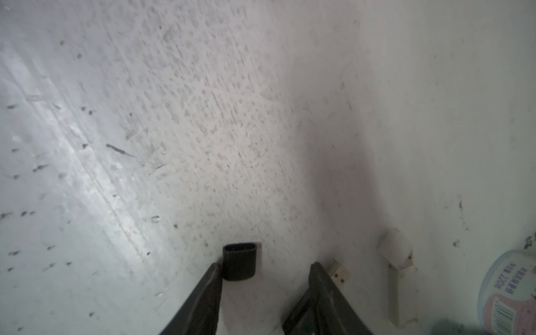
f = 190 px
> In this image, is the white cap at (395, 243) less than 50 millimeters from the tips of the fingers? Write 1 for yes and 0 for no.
0
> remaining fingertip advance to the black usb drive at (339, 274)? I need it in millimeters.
Approx. 13 millimeters.
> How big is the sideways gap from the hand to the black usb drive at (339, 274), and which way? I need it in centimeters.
Right by 4.4 centimeters.
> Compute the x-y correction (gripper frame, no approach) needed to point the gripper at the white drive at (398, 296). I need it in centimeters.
Right by 8.9 centimeters; down by 4.3 centimeters.
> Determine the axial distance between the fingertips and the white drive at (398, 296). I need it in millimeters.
Approx. 15 millimeters.
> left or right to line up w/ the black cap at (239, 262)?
Left.
